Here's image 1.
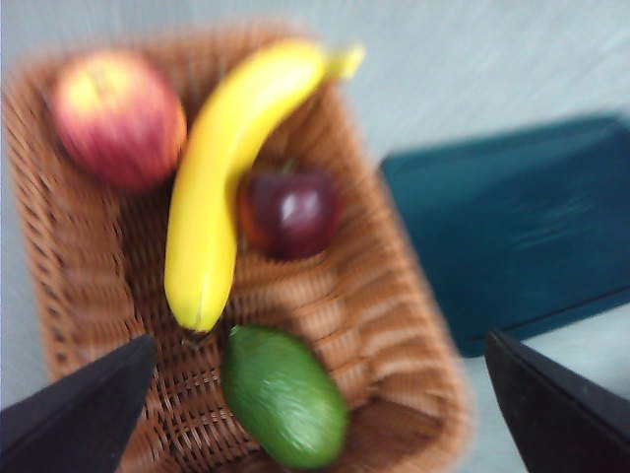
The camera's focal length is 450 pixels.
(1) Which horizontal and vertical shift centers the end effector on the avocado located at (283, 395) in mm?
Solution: left 21, down 88
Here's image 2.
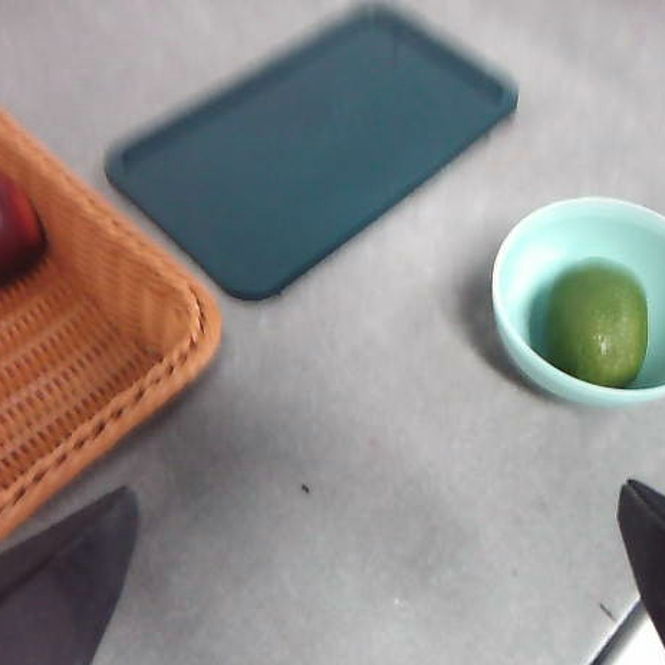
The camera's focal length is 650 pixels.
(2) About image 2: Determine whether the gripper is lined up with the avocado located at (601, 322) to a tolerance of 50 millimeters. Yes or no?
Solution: no
